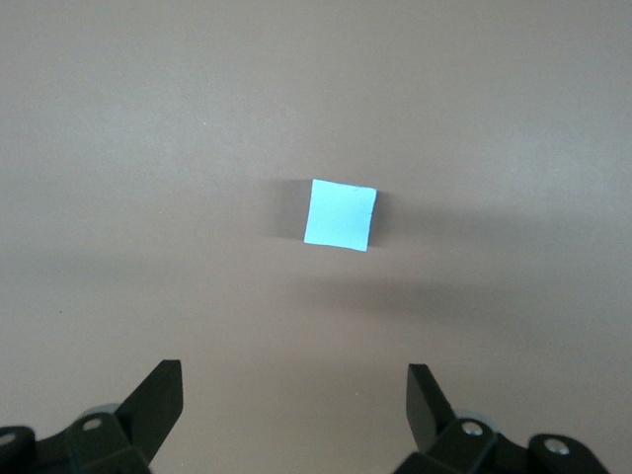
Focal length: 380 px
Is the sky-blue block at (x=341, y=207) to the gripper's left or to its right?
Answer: Right
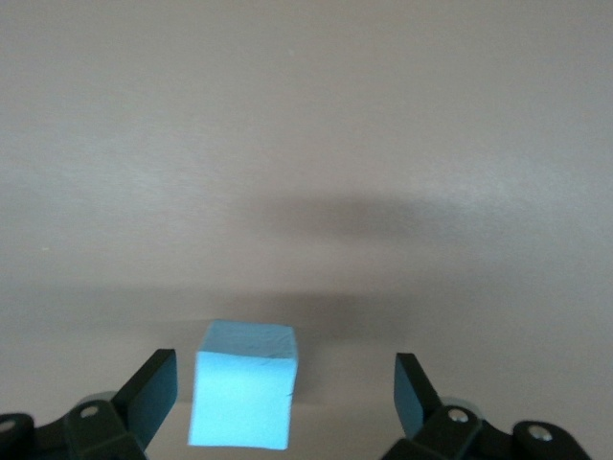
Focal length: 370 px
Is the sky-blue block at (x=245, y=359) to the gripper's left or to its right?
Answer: Left
